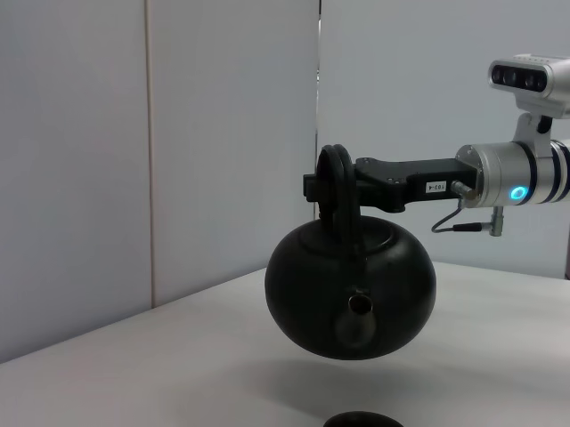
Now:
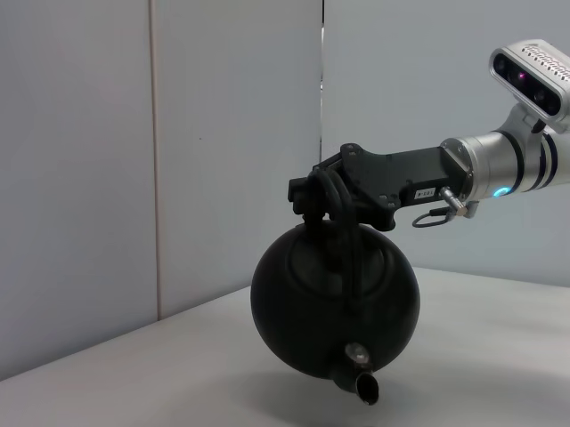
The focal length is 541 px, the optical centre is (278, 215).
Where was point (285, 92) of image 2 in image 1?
[281, 85]
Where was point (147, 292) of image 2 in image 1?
[142, 280]
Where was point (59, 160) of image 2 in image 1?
[55, 147]
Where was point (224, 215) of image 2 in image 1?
[220, 206]
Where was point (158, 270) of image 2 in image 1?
[152, 259]
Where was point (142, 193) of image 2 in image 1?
[137, 182]
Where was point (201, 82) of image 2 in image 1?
[198, 72]
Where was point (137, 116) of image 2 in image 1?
[133, 105]
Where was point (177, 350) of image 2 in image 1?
[171, 337]
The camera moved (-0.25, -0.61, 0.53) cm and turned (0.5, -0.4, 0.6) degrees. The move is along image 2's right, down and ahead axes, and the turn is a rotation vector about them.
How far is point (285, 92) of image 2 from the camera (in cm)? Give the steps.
Same point in image 1: (281, 85)
Lens distortion: small
Corrected for the turn = (281, 85) rotated by (-0.5, 0.4, -0.6) degrees = (283, 90)
Parallax in x = 283 - 285 = -2 px, too small to triangulate
Estimated depth ≈ 83.3 cm
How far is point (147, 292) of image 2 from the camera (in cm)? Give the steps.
Same point in image 1: (142, 280)
Lens distortion: small
Corrected for the turn = (142, 280) rotated by (-0.5, 0.4, -0.6) degrees = (147, 286)
Parallax in y = 286 - 292 = -6 px, too small to triangulate
Estimated depth ≈ 61.5 cm
